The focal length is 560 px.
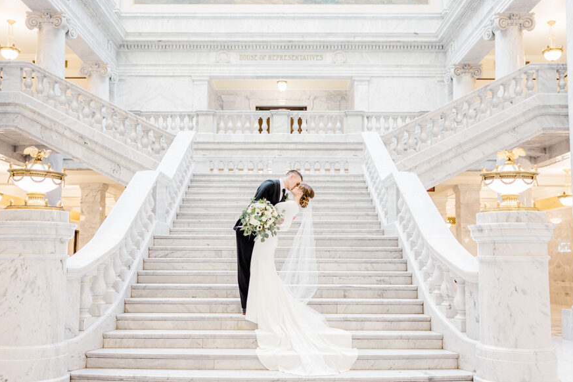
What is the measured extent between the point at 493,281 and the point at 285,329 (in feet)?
7.10

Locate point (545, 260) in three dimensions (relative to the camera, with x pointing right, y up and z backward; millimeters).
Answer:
(2303, -618, -5028)

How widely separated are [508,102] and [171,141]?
7313 mm

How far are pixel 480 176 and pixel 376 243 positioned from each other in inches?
385

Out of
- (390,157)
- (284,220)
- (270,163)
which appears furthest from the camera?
(270,163)

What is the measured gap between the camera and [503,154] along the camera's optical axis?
20.3 ft

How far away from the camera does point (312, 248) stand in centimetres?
669

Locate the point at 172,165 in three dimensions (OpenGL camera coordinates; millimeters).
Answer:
(-2087, 475, -10271)

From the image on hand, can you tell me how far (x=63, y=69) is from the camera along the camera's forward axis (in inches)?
605

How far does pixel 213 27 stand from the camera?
67.1 ft

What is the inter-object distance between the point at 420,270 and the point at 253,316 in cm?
230

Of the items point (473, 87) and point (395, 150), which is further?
point (473, 87)

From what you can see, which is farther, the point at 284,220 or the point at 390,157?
the point at 390,157

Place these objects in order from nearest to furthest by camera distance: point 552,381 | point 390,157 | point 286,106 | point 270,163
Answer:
point 552,381, point 390,157, point 270,163, point 286,106

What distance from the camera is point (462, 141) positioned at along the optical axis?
1177cm

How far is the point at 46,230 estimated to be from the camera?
195 inches

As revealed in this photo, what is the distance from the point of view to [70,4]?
15559 millimetres

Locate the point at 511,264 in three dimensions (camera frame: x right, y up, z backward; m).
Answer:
(1.99, -0.66, -5.00)

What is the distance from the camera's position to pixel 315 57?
67.1 feet

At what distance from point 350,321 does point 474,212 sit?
1279 cm

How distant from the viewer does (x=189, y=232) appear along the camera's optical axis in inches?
361

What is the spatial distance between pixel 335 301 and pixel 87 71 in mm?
15166

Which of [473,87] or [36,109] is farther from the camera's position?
[473,87]
